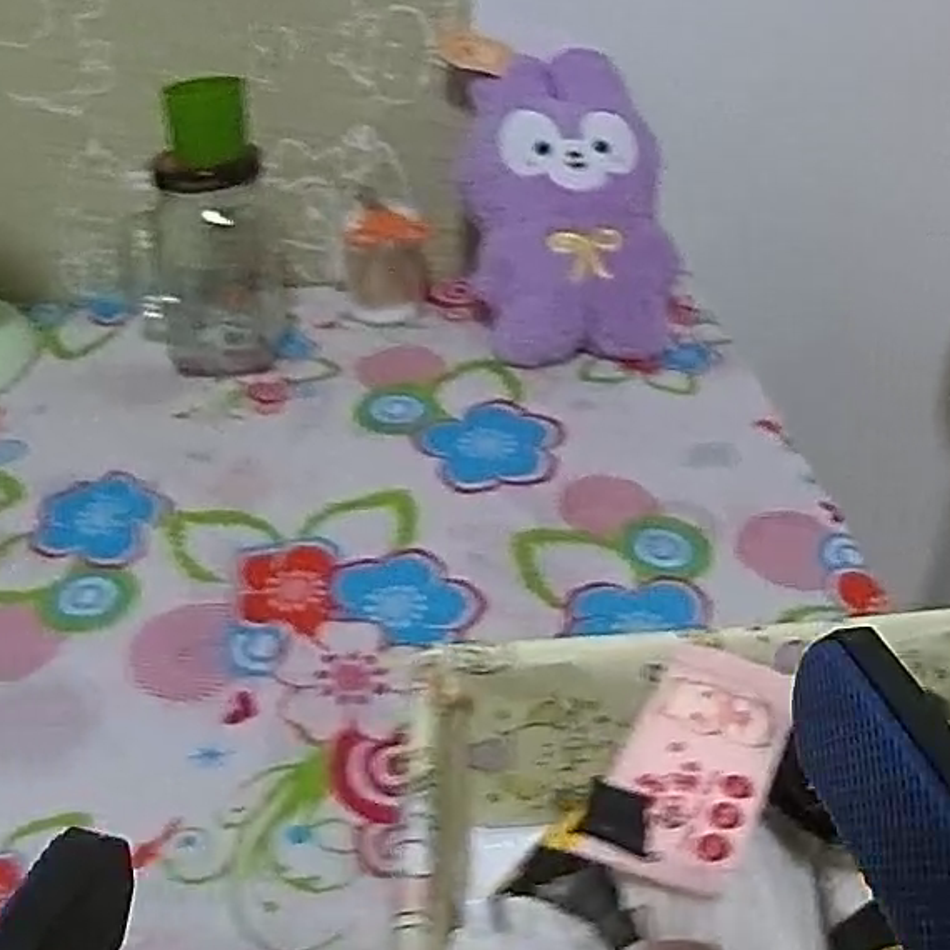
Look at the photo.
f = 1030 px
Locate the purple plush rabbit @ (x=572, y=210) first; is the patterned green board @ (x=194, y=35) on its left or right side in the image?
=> left
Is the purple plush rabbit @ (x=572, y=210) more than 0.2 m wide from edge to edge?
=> No
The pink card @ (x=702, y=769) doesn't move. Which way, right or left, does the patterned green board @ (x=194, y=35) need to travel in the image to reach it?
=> right
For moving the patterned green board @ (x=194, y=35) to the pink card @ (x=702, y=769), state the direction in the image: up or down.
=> down
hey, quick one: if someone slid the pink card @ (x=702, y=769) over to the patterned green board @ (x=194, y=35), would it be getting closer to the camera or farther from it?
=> farther
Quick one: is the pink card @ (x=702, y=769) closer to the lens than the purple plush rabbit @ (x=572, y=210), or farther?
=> closer
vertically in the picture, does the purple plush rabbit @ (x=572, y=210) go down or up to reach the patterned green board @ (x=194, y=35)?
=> up
